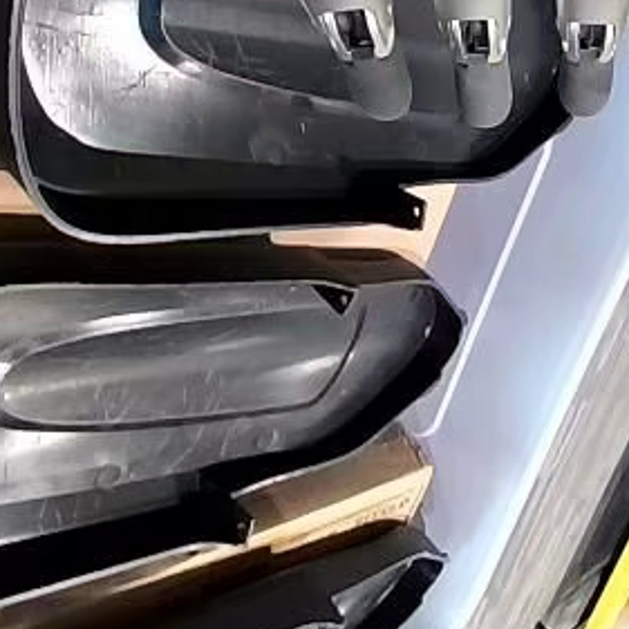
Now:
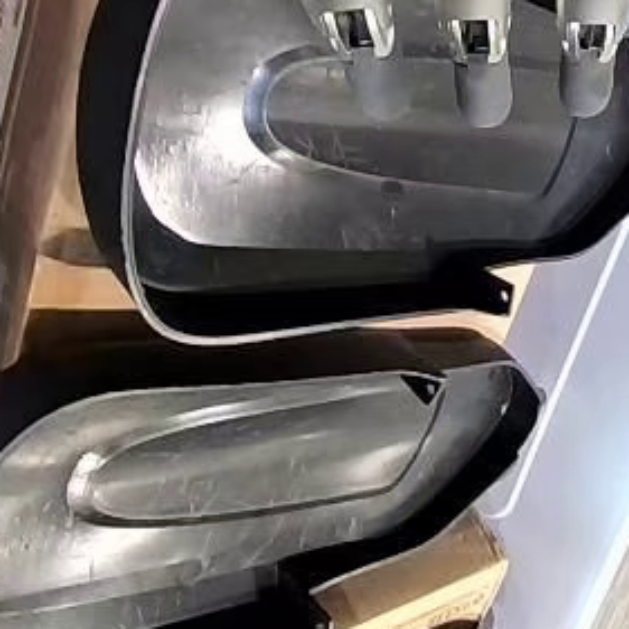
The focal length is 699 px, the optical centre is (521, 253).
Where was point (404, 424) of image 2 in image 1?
[325, 340]
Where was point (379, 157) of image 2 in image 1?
[286, 70]
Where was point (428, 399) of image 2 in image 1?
[342, 309]
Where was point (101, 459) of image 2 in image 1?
[9, 364]
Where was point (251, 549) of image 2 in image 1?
[171, 457]
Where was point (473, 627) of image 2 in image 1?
[399, 524]
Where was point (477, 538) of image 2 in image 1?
[402, 447]
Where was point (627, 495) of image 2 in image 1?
[544, 409]
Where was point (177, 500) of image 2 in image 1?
[91, 406]
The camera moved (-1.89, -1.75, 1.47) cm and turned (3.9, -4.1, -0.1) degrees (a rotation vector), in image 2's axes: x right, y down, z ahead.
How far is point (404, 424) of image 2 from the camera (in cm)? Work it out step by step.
Match in image 1: (325, 340)
Lens distortion: small
With the camera's turn undone = (325, 340) rotated by (-3.9, 4.1, 0.1) degrees = (376, 387)
Disparity in y = 387 - 424 = -37 px
Pixels from centre = 387 - 253 = 134 px
Depth = (focal length * move down - pixels from centre * move ahead) / disparity = (699 * (-1.75) - 134 * 1.47) / (-37) = (-1223.25 - 196.98) / (-37) = -1420.23 / (-37) = 38.4 cm
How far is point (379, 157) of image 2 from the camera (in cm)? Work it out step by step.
Match in image 1: (286, 70)
Lens distortion: small
With the camera's turn undone = (286, 70) rotated by (-3.9, 4.1, 0.1) degrees = (344, 123)
Disparity in x = 344 - 379 = -35 px
Pixels from centre = 344 - 521 = -177 px
Depth = (focal length * move right - pixels from centre * move ahead) / disparity = (699 * (-1.89) - (-177) * 1.47) / (-35) = (-1321.11 - (-260.19)) / (-35) = -1060.92 / (-35) = 30.3 cm
